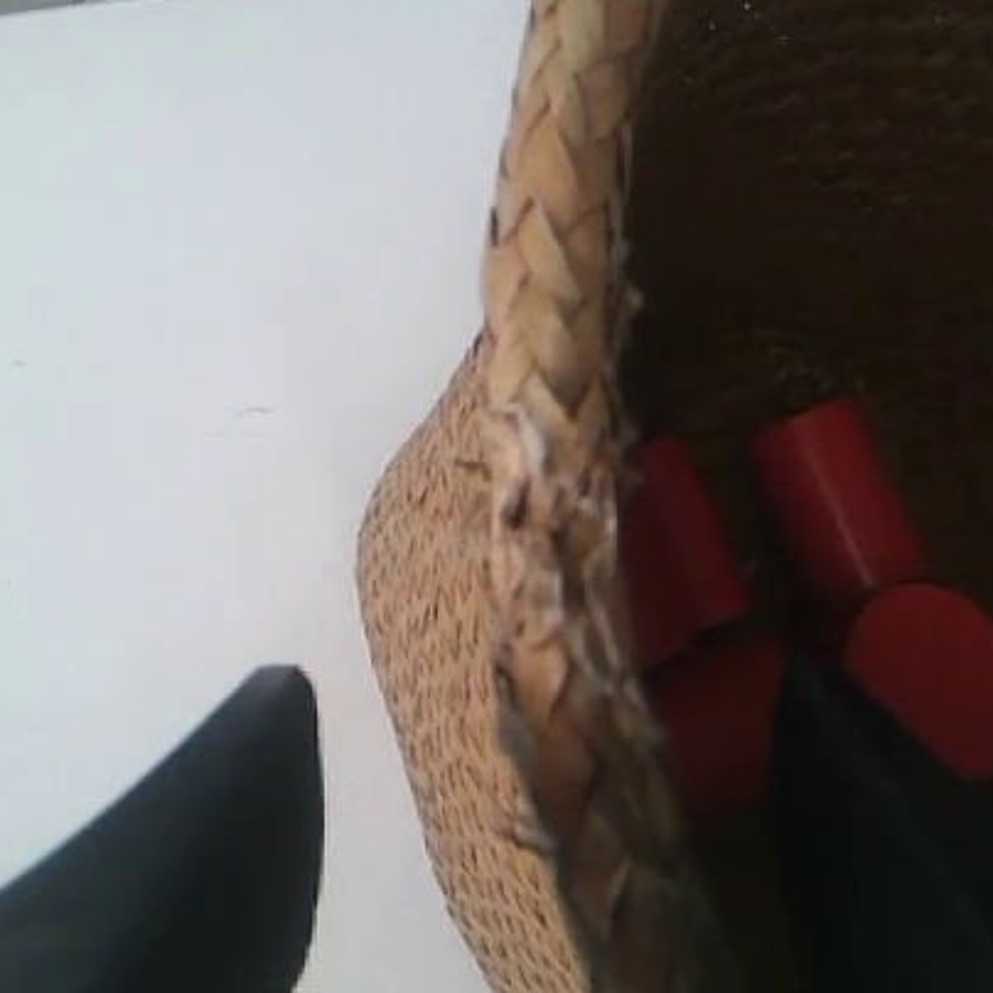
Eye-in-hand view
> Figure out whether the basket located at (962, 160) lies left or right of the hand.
right
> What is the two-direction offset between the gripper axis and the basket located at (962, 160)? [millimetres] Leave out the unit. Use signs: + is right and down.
[94, -32]
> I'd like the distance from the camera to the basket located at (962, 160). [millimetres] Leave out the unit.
273
